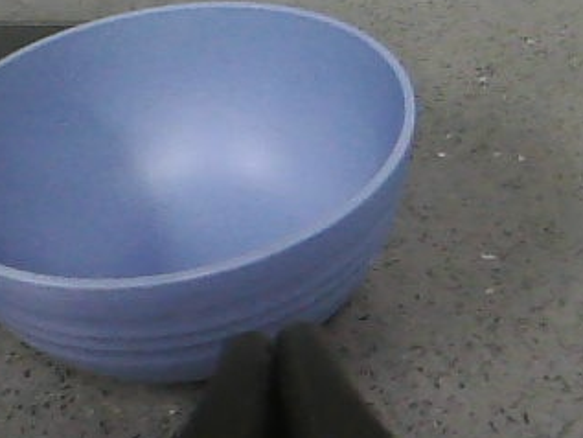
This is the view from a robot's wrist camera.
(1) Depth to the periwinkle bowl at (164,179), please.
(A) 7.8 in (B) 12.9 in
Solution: B
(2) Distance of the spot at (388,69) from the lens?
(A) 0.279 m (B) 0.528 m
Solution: A
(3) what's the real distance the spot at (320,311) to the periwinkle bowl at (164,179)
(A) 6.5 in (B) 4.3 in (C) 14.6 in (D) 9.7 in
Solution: B
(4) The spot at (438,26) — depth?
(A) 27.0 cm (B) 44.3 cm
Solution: B
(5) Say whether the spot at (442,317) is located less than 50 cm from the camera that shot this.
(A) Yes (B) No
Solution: A
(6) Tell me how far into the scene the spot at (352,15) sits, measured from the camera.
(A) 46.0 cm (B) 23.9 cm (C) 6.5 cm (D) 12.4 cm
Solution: A
